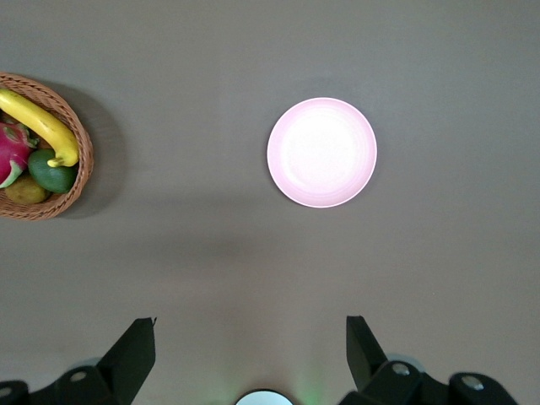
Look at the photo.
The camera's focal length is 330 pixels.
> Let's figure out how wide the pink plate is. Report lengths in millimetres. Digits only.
196
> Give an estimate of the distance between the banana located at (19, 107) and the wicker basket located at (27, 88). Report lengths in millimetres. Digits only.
35
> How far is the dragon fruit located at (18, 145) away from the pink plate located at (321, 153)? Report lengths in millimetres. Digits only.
523
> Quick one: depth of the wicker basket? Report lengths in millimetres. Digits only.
541
